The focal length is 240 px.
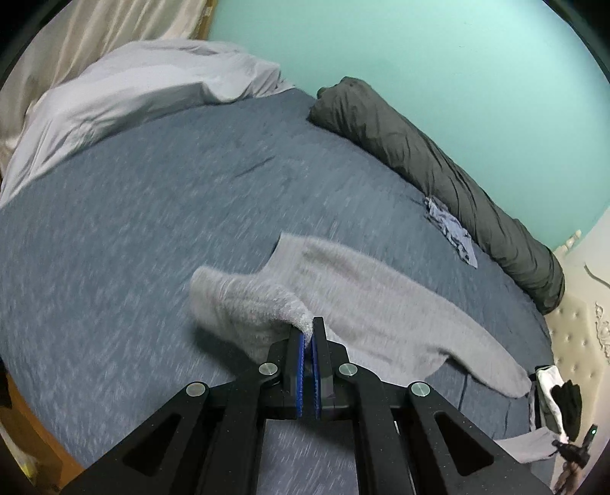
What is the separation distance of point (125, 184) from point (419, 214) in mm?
841

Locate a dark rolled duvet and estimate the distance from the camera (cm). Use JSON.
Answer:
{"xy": [439, 171], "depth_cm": 82.9}

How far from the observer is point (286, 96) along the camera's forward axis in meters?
0.916

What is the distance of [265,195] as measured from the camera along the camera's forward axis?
1.495 feet

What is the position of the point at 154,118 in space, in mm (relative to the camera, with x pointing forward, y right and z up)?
(441, -397, 379)

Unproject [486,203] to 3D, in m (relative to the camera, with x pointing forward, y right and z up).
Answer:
(0.876, 0.892, 0.287)

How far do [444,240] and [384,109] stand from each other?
1.879 feet

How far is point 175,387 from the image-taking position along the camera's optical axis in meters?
0.200

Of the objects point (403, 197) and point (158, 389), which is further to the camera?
point (403, 197)

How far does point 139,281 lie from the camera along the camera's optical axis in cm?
24.4

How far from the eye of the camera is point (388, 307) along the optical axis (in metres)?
0.385

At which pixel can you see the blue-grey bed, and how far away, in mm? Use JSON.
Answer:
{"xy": [153, 213], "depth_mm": 307}

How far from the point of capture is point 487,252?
0.880 m

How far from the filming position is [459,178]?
86.8cm

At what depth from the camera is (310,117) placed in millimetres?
826

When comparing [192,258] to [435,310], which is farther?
[435,310]

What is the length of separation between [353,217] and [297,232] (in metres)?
0.186

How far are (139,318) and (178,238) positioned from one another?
0.135m

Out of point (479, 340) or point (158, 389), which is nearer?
point (158, 389)
